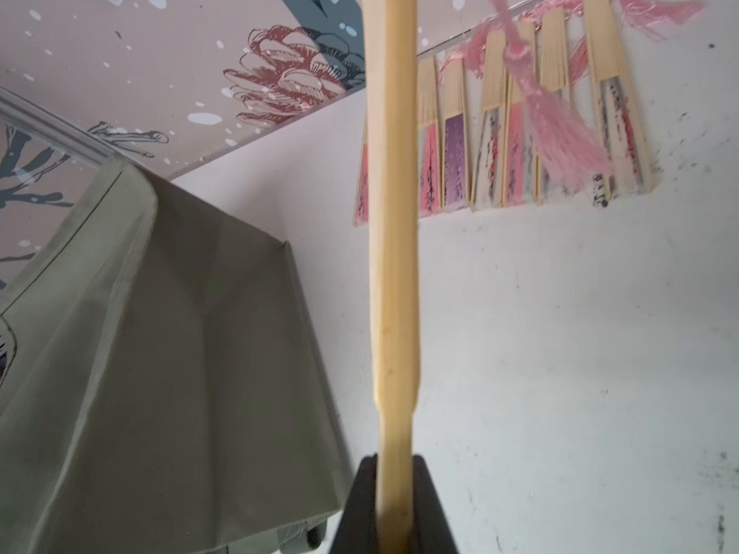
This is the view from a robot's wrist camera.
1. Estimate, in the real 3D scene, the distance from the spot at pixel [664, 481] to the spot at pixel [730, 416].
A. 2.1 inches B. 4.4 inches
A.
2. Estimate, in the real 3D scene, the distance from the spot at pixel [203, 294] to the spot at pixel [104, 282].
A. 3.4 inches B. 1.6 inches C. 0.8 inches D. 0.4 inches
A.
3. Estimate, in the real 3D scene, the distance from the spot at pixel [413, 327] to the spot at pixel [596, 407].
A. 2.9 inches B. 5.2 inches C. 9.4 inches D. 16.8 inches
C.
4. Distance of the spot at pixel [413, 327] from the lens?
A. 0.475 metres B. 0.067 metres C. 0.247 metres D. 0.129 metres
B.
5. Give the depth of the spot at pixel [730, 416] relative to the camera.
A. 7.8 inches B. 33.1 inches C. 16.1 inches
A.
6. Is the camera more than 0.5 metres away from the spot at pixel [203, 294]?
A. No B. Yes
A.
